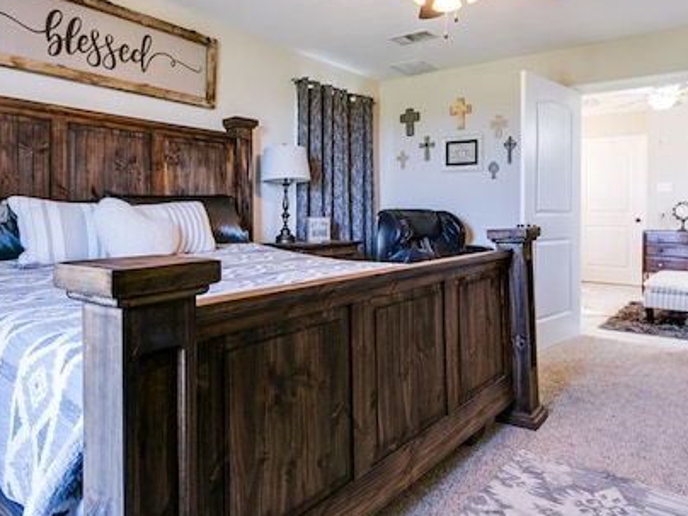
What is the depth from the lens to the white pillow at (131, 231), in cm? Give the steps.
Opposite edges: (94, 228), (178, 229)
Physical span across the line of sight ≈ 36.2 cm
Apparent span = √((178 - 94)² + (229 - 228)²) = 84 px
Focal length ≈ 520 px
Depth = focal length · physical span / apparent span = 520 · 36.2 / 84 = 224.1 cm
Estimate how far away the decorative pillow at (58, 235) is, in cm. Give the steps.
Opposite edges: (6, 204), (97, 204)
Physical span across the line of sight ≈ 38.3 cm
Apparent span = 97 - 6 = 91 px
Depth = focal length · physical span / apparent span = 520 · 38.3 / 91 = 218.9 cm
